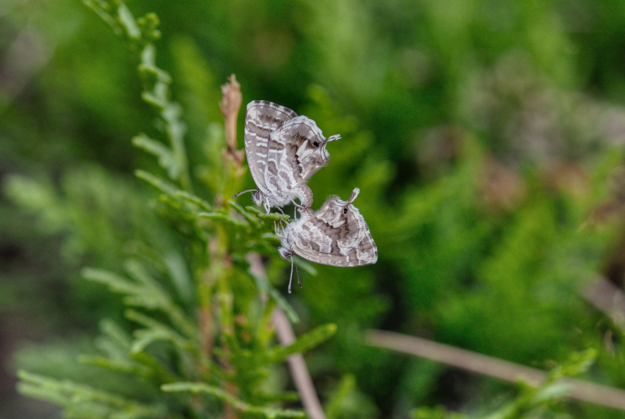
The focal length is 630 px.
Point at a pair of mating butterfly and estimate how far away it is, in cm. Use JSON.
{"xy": [287, 181], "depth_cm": 9.7}
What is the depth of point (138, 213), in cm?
13.4
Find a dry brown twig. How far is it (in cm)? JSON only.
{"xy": [230, 119], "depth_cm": 8.8}
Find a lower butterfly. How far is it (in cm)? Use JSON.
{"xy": [330, 235], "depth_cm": 9.1}
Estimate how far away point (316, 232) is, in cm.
9.1
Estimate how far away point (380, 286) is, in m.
0.143
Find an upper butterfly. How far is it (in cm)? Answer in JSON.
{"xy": [282, 153], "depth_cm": 9.6}
